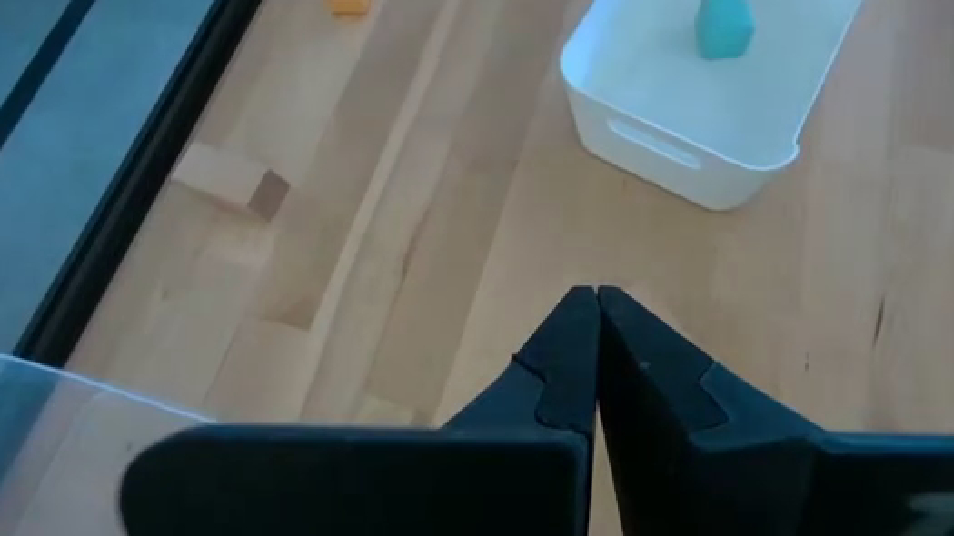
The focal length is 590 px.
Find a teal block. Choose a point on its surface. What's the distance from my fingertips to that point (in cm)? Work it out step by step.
Where the fingertips would meet: at (593, 318), depth ≈ 11.0 cm
Teal block: at (725, 28), depth ≈ 40.4 cm
Ahead = object depth - fingertip depth = 40.4 - 11.0 = 29.4 cm
Right of the fingertips ≈ 11.9 cm
Down from the fingertips ≈ -14.9 cm
Total distance = sqrt(ahead^2 + right^2 + down^2) = sqrt(29.4^2 + 11.9^2 + (-14.9)^2) = 35.0 cm
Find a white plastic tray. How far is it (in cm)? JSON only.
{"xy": [693, 120], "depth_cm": 40.3}
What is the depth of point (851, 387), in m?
0.336
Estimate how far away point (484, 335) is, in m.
0.361
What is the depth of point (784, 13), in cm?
42.9
